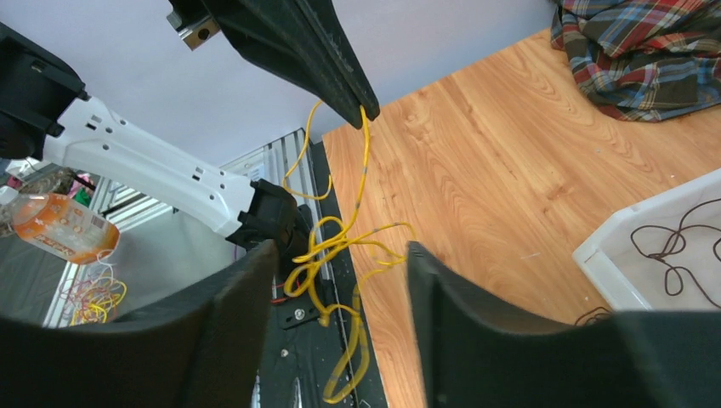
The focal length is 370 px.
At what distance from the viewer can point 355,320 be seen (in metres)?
0.469

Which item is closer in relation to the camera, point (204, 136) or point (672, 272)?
point (672, 272)

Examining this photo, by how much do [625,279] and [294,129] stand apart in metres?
0.605

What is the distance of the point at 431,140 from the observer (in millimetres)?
596

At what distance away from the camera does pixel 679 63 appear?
462 mm

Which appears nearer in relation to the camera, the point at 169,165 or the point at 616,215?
the point at 616,215

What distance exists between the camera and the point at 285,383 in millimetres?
445

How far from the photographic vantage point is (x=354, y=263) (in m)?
0.515

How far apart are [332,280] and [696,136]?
48.8 cm

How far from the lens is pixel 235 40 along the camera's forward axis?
17.5cm

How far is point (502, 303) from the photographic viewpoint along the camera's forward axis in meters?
0.083

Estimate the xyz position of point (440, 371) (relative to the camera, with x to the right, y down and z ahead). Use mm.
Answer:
(21, 42, 89)

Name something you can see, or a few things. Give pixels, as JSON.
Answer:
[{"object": "yellow cable", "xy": [364, 161]}]

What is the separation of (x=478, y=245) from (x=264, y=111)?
1.565ft

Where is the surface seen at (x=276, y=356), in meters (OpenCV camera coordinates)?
(-0.104, 0.199, 0.469)

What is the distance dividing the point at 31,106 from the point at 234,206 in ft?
0.653

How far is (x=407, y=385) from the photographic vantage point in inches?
15.62

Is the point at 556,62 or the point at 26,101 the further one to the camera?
the point at 556,62
